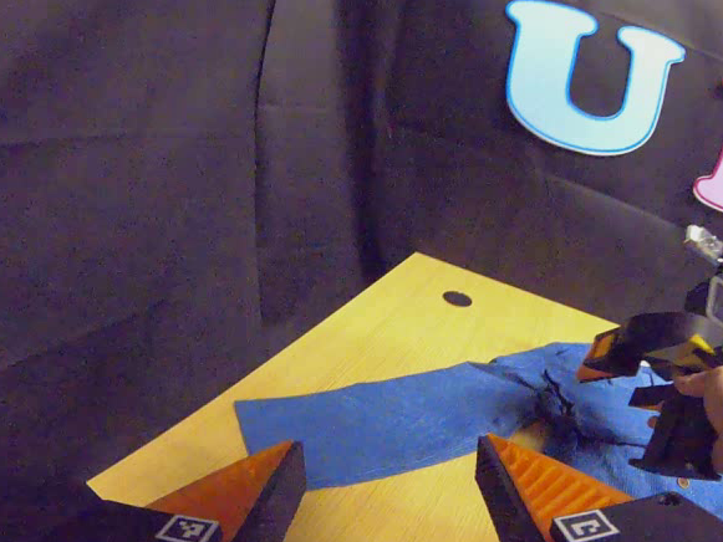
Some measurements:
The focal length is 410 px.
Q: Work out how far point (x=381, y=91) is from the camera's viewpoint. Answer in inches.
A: 28.1 in
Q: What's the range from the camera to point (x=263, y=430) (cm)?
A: 35.3 cm
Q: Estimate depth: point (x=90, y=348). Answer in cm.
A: 55.7 cm
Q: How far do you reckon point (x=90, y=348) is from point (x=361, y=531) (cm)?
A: 55.8 cm
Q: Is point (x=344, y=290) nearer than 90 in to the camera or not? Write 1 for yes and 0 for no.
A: 1
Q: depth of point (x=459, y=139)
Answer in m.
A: 0.706 m
